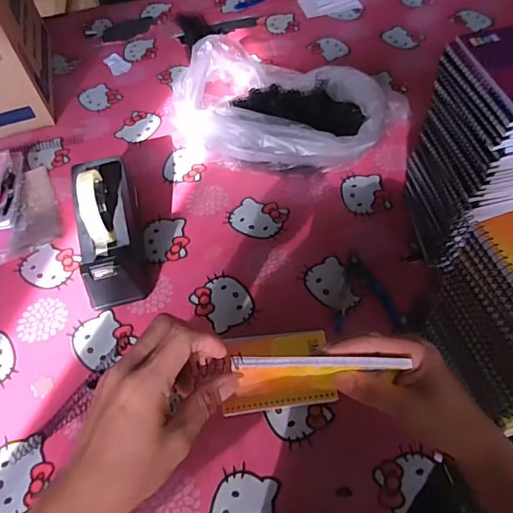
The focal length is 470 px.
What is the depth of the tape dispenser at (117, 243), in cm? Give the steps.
Endpoints: (92, 161), (122, 305)
Real size ≈ 20.5 cm
Size in pixels = √((122 - 92)² + (305 - 161)²) = 147 px
Depth = focal length × real size / size in pixels = 470 × 20.5 / 147 = 65.5 cm
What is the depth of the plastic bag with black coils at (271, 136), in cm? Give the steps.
Endpoints: (172, 84), (383, 137)
Real size ≈ 36.8 cm
Size in pixels = √((383 - 172)² + (137 - 84)²) = 218 px
Depth = focal length × real size / size in pixels = 470 × 36.8 / 218 = 79.3 cm
